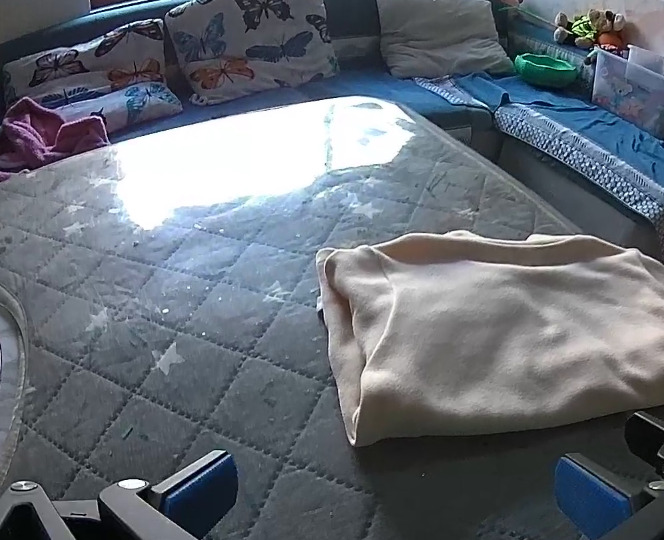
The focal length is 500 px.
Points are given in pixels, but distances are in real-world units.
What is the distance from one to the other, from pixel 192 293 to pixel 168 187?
0.17 meters

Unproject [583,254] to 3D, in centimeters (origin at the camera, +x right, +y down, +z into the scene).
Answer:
(19.3, -1.6, 34.8)

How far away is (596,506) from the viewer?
0.10m

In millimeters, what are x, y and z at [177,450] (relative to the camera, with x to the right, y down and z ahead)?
(-85, 93, 243)

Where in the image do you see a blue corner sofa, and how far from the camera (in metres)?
[615, 148], 1.410 metres

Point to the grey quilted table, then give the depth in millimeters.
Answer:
[162,301], 336 millimeters

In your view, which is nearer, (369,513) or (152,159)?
(369,513)

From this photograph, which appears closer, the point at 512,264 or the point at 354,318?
the point at 354,318

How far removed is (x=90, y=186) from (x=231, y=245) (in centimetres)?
21.9

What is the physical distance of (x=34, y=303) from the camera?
0.34 m

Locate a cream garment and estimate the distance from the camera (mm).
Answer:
(515, 335), 280 mm

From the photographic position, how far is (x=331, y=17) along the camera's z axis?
190.3cm

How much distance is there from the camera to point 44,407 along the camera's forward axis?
0.26 metres

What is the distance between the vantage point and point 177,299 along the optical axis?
338 millimetres

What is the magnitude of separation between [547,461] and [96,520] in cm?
22.8

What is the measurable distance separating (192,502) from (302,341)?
0.20 meters

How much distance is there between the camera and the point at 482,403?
0.793ft

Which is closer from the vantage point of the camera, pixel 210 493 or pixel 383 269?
pixel 210 493

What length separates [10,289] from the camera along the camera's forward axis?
1.162 ft

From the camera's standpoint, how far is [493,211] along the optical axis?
17.13 inches
